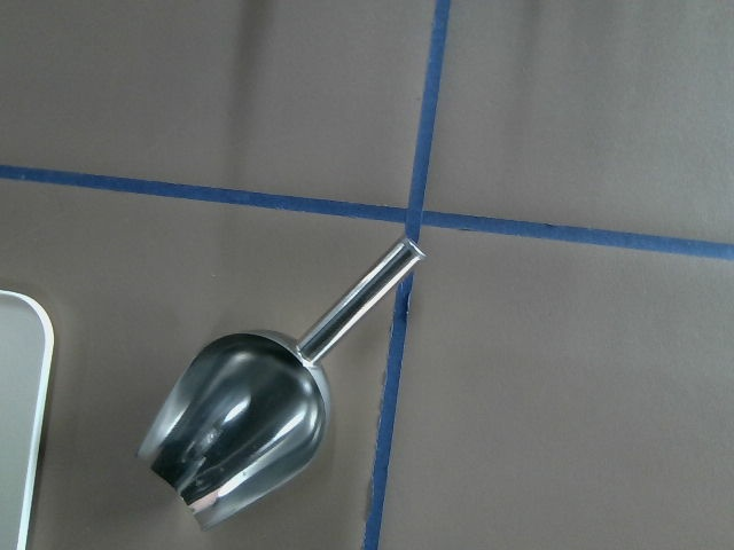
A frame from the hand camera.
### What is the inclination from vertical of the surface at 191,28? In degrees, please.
90 degrees.

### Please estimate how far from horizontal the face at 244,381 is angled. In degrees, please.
10 degrees.

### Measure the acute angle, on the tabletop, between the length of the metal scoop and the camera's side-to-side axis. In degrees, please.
46 degrees.

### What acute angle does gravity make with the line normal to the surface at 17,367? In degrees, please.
1 degree.

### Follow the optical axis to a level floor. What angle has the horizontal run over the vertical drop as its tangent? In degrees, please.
6 degrees.

